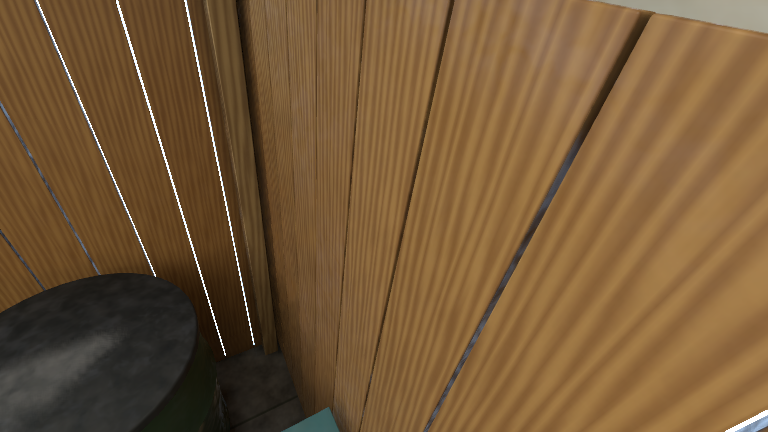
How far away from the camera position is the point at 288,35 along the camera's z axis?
2.032ft

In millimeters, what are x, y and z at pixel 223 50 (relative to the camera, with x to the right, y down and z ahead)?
(-432, -446, 900)

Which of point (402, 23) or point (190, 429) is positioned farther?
point (190, 429)

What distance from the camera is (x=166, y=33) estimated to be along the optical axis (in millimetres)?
877

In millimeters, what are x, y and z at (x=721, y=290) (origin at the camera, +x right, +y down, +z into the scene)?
(167, 37, 165)

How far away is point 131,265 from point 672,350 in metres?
1.49

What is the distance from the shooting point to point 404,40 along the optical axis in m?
0.33

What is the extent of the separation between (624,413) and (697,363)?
0.07 meters

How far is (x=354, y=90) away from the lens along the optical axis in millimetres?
447

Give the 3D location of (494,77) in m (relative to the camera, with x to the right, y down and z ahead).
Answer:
(0.083, -0.104, 0.252)

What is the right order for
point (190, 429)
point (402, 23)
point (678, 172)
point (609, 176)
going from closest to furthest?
point (678, 172) → point (609, 176) → point (402, 23) → point (190, 429)

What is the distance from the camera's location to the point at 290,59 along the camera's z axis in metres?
0.64

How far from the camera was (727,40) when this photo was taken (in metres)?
0.14

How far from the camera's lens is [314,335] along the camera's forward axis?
1.02m

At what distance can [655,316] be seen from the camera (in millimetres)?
194

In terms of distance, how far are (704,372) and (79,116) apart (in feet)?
4.13

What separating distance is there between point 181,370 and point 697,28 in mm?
1098

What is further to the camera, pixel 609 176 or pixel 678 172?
pixel 609 176

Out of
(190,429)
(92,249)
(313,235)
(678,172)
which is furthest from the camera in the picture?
(92,249)

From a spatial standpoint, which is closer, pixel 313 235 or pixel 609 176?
pixel 609 176

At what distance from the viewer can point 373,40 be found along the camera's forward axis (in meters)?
0.38

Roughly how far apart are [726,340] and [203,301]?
1.66 m

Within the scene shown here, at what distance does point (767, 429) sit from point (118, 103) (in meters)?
1.25
